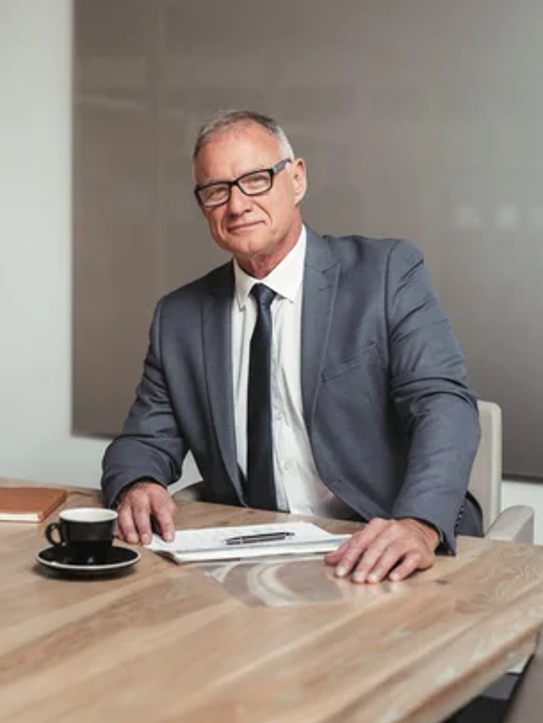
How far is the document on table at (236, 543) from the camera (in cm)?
211.3
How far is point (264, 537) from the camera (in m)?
2.129
